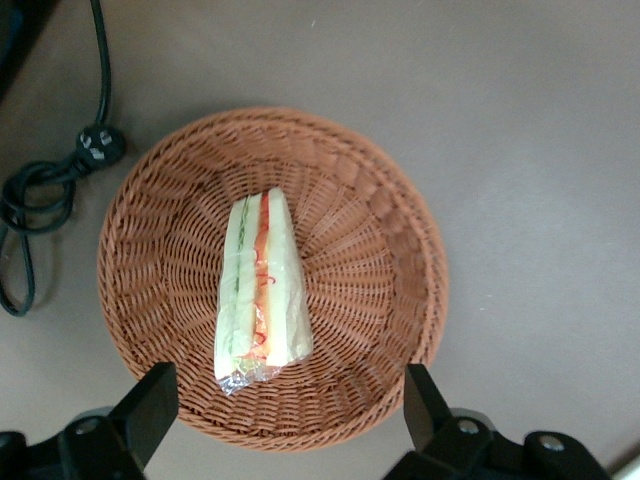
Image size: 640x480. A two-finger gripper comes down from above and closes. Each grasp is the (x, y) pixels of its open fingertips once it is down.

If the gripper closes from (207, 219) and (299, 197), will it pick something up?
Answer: No

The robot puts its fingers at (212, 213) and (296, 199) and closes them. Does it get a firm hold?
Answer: No

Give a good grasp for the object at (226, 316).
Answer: [[201, 323], [309, 305]]

